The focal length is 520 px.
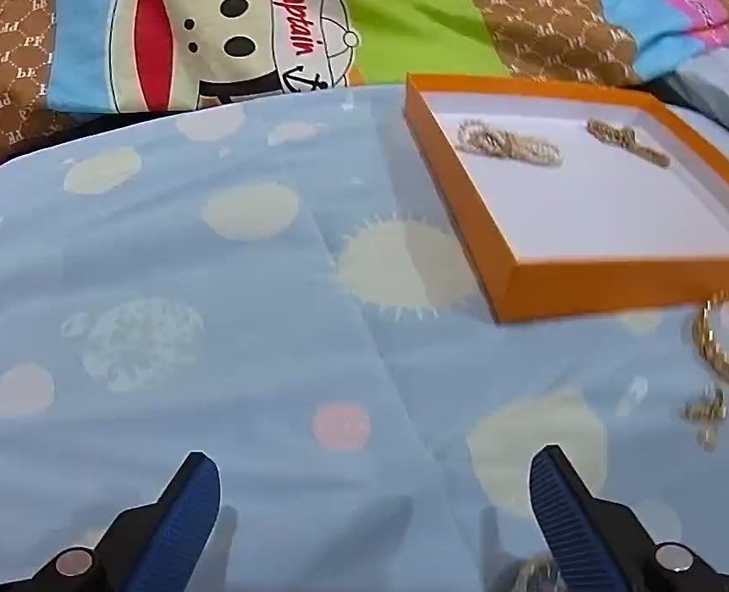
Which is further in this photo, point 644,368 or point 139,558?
point 644,368

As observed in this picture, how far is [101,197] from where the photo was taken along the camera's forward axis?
26.1cm

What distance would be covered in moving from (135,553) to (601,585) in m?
0.077

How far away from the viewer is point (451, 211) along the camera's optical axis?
260 millimetres

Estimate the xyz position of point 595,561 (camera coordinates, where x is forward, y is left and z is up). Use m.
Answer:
(0.074, -0.039, -0.045)

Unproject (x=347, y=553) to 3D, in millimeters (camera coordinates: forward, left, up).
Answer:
(139, 5, -75)

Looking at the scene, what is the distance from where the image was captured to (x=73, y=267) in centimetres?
22.1

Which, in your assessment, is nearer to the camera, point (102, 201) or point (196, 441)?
point (196, 441)

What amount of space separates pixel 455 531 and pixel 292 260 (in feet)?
0.443

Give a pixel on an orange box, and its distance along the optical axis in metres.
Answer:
[651, 279], 0.199 metres

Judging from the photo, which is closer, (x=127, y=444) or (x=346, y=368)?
(x=127, y=444)

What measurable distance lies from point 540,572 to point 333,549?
0.203 ft

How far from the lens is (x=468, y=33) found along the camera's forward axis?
448 mm

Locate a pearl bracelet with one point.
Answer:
(511, 147)

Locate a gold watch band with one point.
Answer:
[630, 143]

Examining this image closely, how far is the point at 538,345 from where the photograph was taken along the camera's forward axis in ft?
0.649

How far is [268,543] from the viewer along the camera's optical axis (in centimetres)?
14.0

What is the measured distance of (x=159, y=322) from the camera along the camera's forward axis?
20.0cm

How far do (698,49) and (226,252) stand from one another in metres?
0.561

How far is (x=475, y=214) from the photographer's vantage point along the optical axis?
0.223 meters

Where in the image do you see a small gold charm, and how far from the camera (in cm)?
(706,414), 17.2 cm
